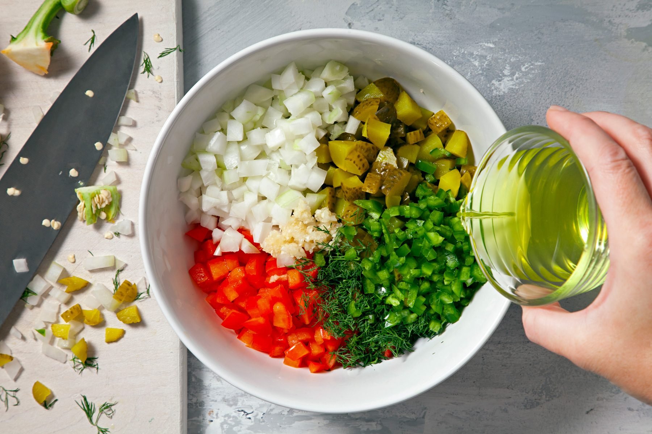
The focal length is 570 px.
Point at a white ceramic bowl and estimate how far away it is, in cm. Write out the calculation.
Location: (179, 247)
Opposite edges: (299, 408), (314, 31)
Span in pixels = √((314 − 299)² + (408 − 31)²) = 377 px
True span ≈ 22.0 cm
Depth = focal length × true span / span in pixels = 570 × 22.0 / 377 = 33.3 cm
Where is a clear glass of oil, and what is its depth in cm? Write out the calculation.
Location: (536, 219)
Opposite edges: (512, 129), (558, 300)
Span in pixels = √((558 − 512)² + (300 − 129)²) = 177 px
True span ≈ 8.8 cm
Depth = focal length × true span / span in pixels = 570 × 8.8 / 177 = 28.3 cm
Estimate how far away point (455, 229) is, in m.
0.33
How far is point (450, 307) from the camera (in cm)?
33.5
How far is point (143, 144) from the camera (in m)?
0.37
